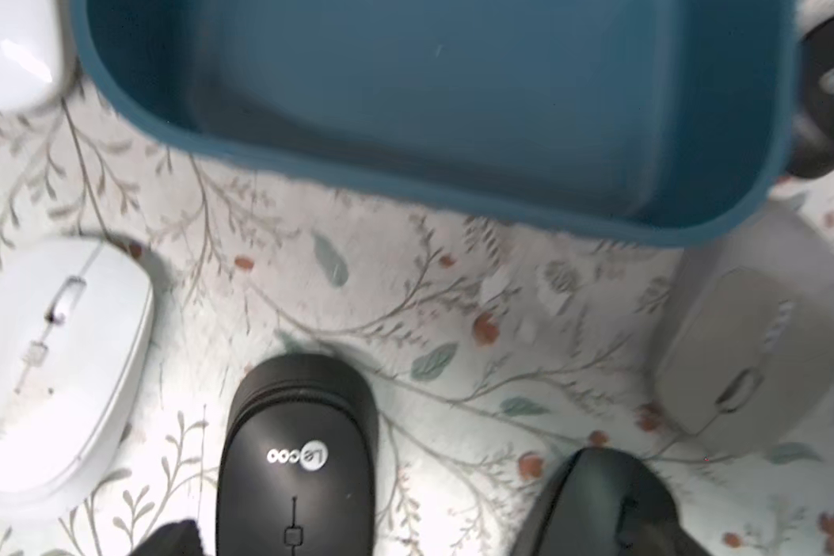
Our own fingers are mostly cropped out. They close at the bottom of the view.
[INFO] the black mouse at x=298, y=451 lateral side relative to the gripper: left
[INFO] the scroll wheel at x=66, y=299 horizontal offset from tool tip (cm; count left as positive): 13.5
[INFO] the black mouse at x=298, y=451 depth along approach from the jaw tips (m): 0.076
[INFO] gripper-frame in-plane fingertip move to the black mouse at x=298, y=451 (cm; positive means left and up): 4.7, -5.6
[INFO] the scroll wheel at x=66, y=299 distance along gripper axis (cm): 10.4
